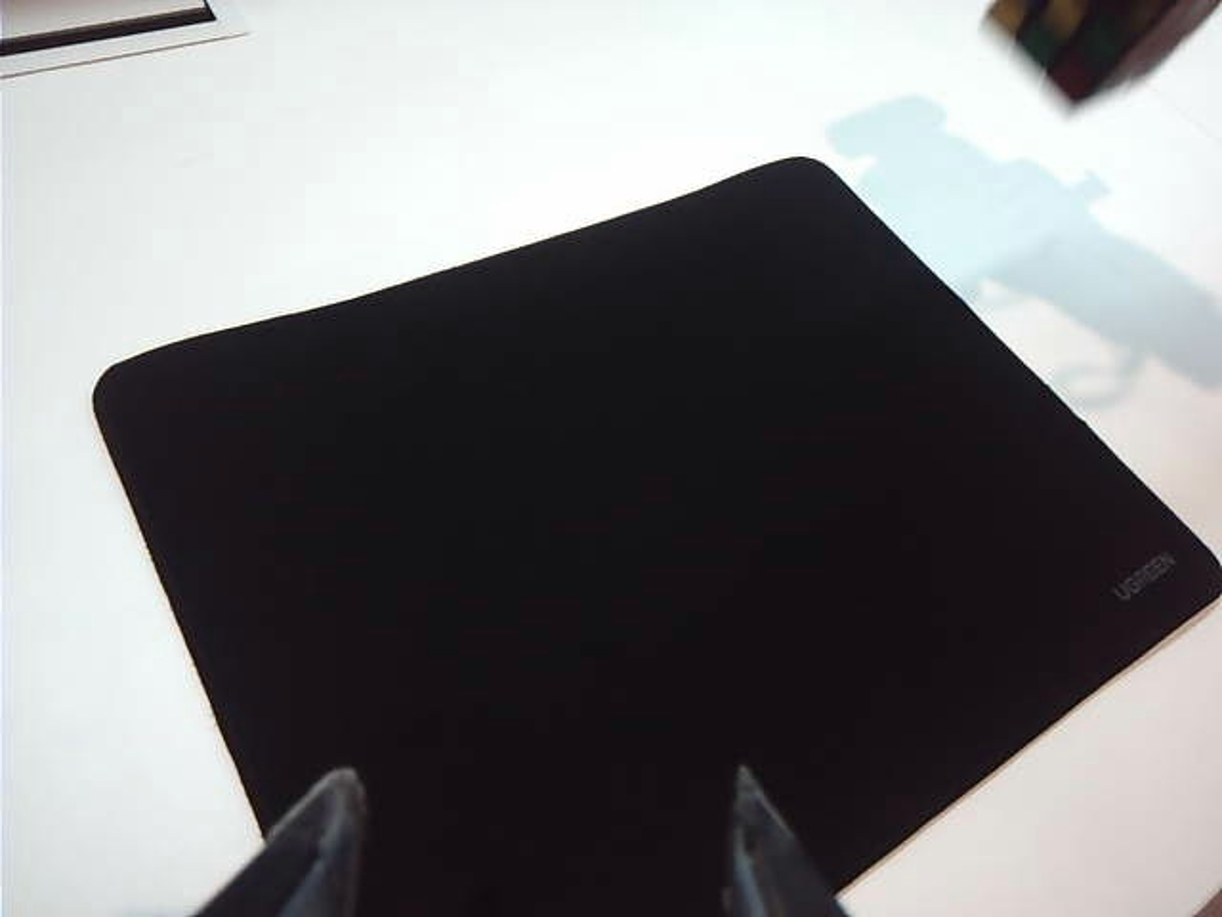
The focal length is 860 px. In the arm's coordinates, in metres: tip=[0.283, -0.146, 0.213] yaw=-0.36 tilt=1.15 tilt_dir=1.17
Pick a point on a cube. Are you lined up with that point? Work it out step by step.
Cube: pixel (1079, 39)
Going straight down, the gripper lands: below the image
Gap right in the image ≈ 0.190 m
Gap up in the image ≈ 0.315 m
Image right, in the arm's axes = (cos(yaw), sin(yaw)) = (cos(-0.36), sin(-0.36)) = (0.936, -0.352)
Image up, in the arm's axes = (-sin(yaw), cos(yaw)) = (0.352, 0.936)
Move = gap right × image right + gap up × image up = 0.190 × (0.936, -0.352) + 0.315 × (0.352, 0.936) = (0.289, 0.228) m
Target = tip + move = (0.283, -0.146) + (0.289, 0.228) = (0.572, 0.082) m
Length of the move = √(0.289² + 0.228²) = 0.368 m
Lined up (within 0.02 m)? 0.368 ≥ 0.02, so no
